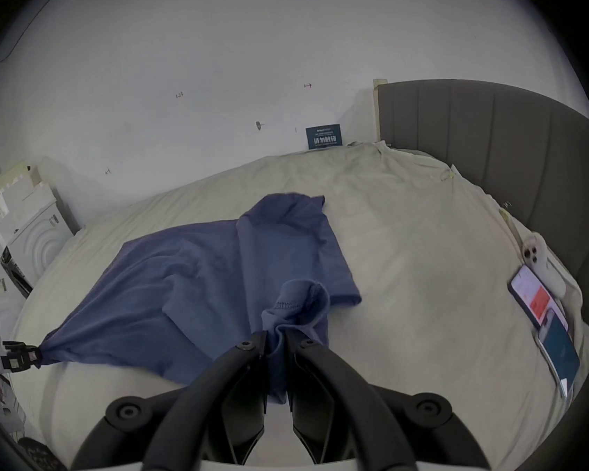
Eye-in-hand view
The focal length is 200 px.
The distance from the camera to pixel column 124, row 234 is 53.1 centimetres.
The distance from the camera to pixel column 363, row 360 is 17.3 centimetres.
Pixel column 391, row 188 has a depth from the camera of 43.4 centimetres.
